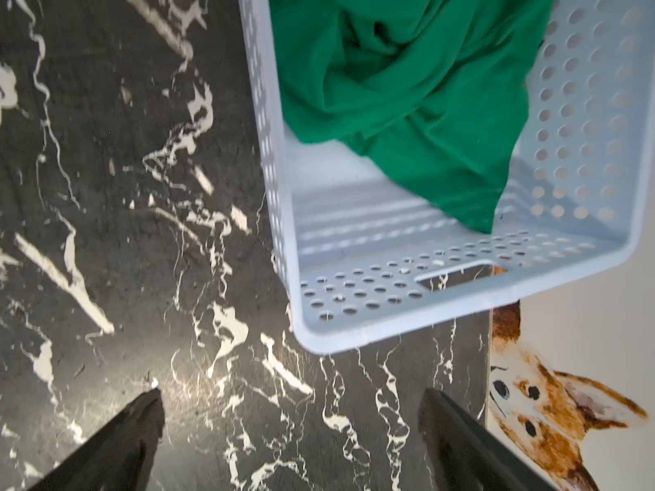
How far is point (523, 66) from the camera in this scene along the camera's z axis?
0.822 ft

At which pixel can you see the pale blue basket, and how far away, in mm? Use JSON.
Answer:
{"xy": [362, 293], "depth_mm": 188}

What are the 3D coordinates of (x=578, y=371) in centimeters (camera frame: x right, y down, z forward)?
(24.5, 11.6, 30.5)

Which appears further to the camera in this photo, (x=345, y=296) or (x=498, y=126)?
(x=498, y=126)

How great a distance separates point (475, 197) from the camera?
10.43 inches

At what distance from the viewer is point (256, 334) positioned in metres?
0.218

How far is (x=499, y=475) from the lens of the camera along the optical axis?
0.228 ft

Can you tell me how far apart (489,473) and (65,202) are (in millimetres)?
233

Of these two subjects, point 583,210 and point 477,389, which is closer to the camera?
point 583,210

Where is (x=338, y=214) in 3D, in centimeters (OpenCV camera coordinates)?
(0.7, -2.3, 22.4)

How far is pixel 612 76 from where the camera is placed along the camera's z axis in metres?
0.209

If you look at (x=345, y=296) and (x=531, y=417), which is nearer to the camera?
(x=345, y=296)

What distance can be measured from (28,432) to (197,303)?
0.144 m

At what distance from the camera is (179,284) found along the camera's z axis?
0.188 m

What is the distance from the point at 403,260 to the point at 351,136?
100 millimetres

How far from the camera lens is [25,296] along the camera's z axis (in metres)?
0.153

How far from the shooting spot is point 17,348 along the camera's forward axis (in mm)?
156

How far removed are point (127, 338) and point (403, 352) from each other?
24.0 cm
